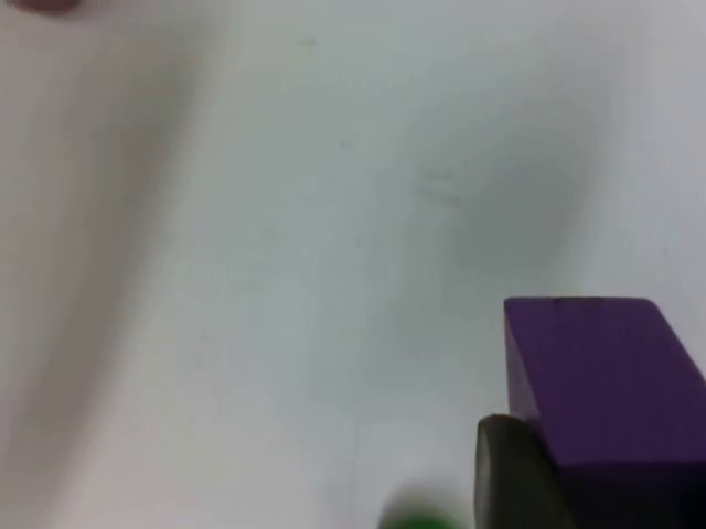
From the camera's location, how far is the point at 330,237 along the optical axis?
0.353 m

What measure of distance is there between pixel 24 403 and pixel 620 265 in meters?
0.308

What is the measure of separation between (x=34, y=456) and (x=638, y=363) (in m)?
0.306

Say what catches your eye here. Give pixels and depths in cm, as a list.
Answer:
- purple block (601, 386): 12.1 cm

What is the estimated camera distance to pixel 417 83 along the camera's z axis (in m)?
0.369

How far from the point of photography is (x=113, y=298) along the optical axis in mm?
354

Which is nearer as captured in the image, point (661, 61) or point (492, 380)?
point (492, 380)

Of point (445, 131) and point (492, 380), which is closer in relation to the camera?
point (492, 380)

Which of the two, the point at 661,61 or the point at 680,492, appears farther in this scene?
the point at 661,61

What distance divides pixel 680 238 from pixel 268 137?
219 millimetres

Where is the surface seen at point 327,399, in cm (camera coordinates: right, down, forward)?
(-1.2, 5.8, 33.3)

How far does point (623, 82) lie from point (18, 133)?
1.090ft

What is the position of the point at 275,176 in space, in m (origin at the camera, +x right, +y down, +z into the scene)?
(-0.041, -0.058, 0.363)

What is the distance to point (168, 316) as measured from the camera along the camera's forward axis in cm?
34.9

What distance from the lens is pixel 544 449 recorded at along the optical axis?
4.33 inches

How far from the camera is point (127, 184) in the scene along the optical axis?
0.368m

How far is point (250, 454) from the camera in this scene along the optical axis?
0.330m

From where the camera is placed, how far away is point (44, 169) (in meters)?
0.373
